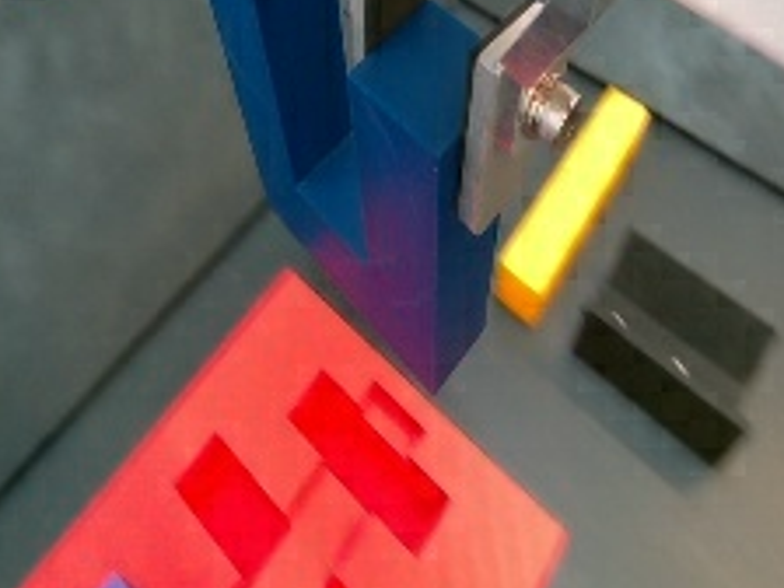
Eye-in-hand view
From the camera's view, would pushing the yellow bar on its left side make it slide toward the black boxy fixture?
Yes
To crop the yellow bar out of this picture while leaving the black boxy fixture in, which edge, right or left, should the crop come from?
Left
